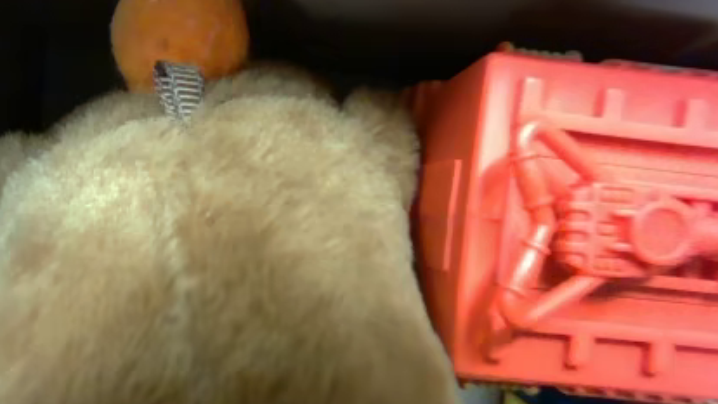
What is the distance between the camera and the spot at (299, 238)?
7.0 cm
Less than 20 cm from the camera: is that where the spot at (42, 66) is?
yes
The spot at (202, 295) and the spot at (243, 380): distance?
1.1 cm
